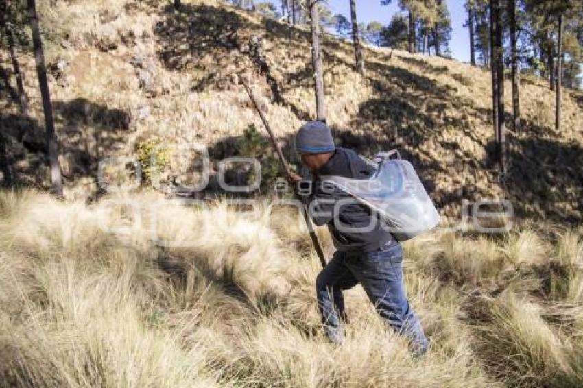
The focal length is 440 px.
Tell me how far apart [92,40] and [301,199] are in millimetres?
17821

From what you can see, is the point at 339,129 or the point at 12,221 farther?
the point at 339,129

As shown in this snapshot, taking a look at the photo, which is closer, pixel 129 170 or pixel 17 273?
pixel 17 273

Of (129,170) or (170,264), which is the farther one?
(129,170)

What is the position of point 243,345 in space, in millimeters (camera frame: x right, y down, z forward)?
(-324, 1027, 2984)

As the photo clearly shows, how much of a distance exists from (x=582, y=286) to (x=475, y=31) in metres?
37.0

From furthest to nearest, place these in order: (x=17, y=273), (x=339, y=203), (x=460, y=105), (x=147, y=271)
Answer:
(x=460, y=105), (x=147, y=271), (x=17, y=273), (x=339, y=203)

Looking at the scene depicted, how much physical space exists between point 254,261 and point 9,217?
11.4ft

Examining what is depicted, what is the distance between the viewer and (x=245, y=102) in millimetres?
16250

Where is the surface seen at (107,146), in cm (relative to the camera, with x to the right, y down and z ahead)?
(-587, -152, 1399)

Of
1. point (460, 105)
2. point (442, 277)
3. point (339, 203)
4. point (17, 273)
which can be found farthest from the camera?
point (460, 105)

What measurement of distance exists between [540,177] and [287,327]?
18114mm

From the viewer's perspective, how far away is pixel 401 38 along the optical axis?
44.4 metres

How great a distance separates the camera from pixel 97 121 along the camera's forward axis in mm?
14852

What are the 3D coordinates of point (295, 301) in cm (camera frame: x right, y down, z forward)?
(4, 107, 437)

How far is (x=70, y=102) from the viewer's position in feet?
50.1

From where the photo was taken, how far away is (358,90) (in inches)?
751

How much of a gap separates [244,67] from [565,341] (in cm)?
1650

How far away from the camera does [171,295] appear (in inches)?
166

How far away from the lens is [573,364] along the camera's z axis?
9.35 ft

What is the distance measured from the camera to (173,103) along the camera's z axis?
52.7ft

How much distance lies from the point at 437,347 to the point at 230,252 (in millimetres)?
2961

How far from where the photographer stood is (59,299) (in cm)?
313
